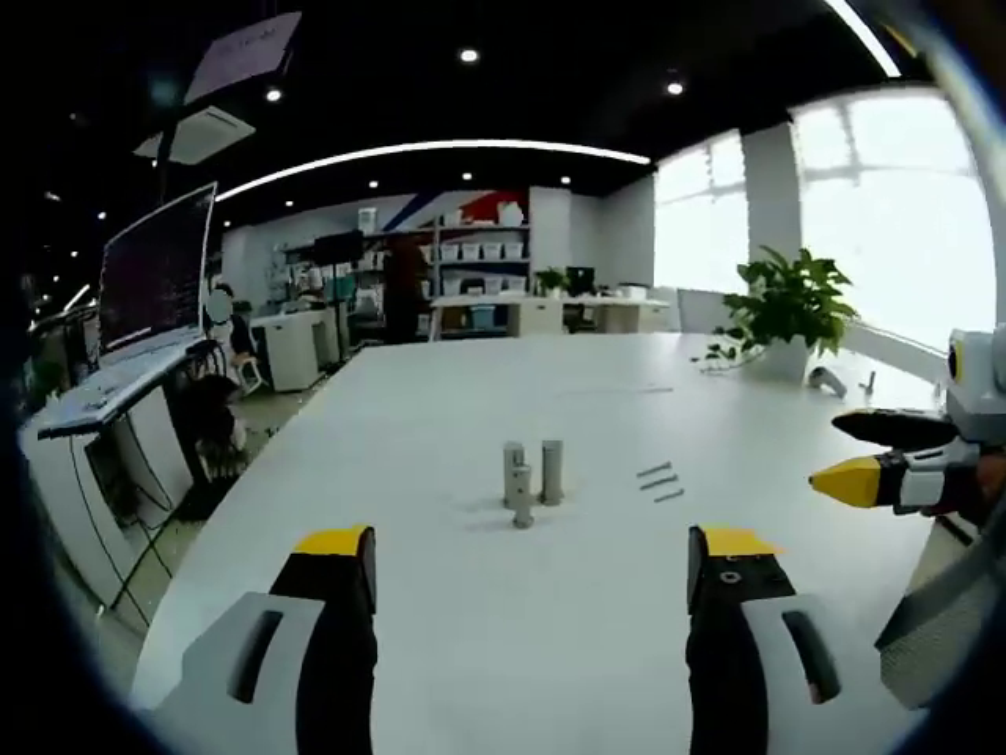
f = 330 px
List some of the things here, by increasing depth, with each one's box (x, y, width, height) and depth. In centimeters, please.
white desk: [134, 333, 797, 422]; 17.3 cm
metal cylinder: [511, 464, 23, 64]; 29.0 cm
metal cylinder: [503, 442, 22, 68]; 29.3 cm
metal cylinder: [539, 440, 25, 66]; 31.3 cm
green potted plant: [704, 245, 154, 137]; 62.5 cm
white desk: [252, 308, 88, 84]; 273.0 cm
white desk: [429, 294, 241, 47]; 296.4 cm
black computer monitor: [305, 230, 58, 36]; 316.2 cm
green potted plant: [536, 267, 31, 32]; 343.9 cm
black computer monitor: [566, 266, 28, 30]; 382.9 cm
white storage box: [440, 244, 21, 17]; 486.0 cm
white storage box: [503, 242, 20, 18]; 510.5 cm

